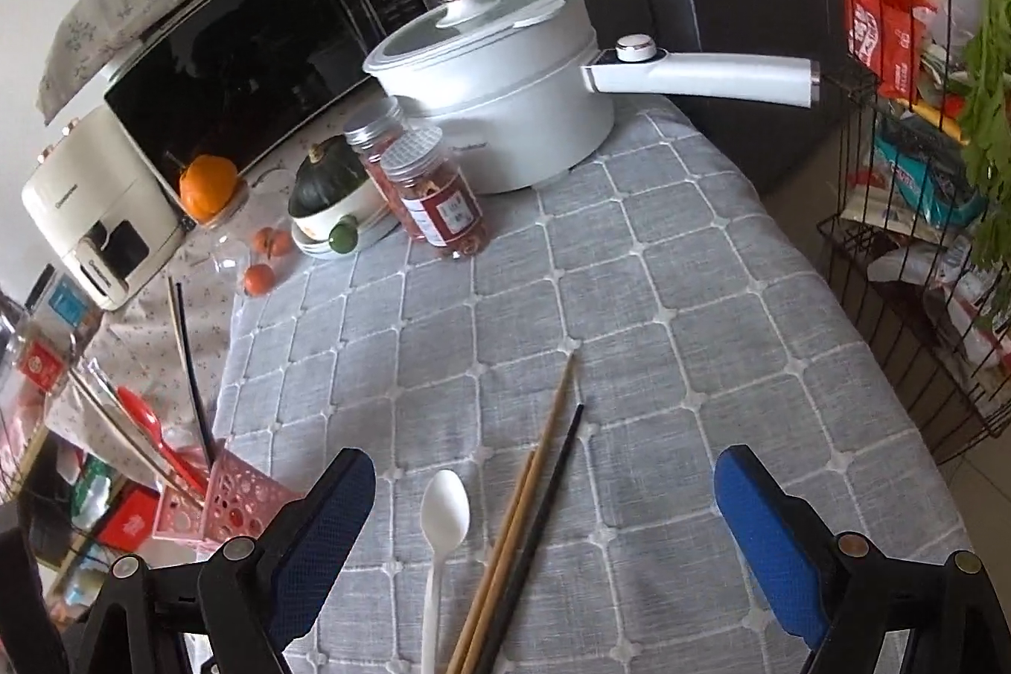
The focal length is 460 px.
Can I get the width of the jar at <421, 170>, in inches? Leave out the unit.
2.1
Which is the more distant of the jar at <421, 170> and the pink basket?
jar
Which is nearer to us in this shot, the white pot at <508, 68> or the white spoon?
white spoon
